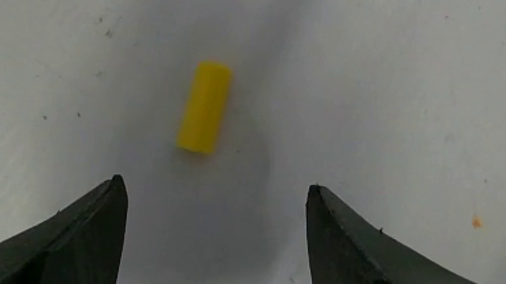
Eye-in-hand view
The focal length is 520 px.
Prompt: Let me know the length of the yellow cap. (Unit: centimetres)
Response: 3.1cm

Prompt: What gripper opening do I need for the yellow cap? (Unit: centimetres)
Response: 1.3cm

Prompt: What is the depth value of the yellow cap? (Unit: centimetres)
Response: 17.8cm

